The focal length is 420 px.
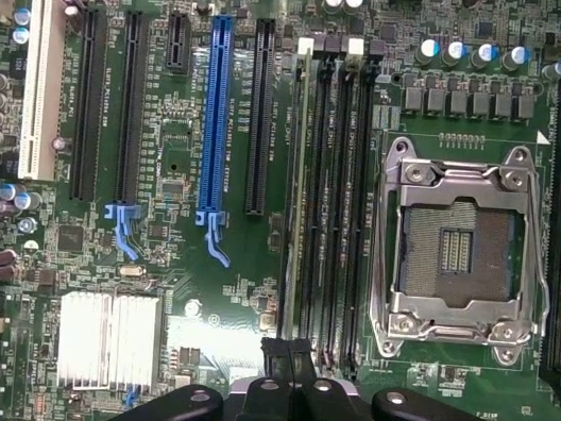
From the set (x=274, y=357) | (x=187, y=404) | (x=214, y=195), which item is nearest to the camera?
(x=187, y=404)

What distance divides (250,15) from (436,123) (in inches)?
4.04

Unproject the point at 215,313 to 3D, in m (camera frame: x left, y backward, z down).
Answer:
(0.031, -0.199, 0.048)

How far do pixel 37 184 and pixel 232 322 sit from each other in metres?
0.114

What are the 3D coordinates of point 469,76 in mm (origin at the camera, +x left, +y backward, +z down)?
(-90, -199, -64)

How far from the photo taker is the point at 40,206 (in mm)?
197

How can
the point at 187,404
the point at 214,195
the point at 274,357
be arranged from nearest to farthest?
the point at 187,404, the point at 274,357, the point at 214,195

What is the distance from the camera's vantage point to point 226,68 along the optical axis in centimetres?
19.0

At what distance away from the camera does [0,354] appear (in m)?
0.198

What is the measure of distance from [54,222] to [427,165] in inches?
7.03

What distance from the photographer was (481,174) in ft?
0.637

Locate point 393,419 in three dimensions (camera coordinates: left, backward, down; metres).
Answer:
(-0.024, -0.090, 0.044)

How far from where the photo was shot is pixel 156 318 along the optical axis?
19.3 cm

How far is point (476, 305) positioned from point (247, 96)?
5.69 inches

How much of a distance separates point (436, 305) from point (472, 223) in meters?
0.042

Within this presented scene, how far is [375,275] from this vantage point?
0.198 metres

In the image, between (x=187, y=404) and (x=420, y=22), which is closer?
(x=187, y=404)

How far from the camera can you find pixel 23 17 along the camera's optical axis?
18.7cm

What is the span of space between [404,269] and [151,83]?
14.8cm

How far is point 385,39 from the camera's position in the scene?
0.197 metres

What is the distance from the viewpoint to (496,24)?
198mm

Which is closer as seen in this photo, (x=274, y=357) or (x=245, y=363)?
(x=274, y=357)
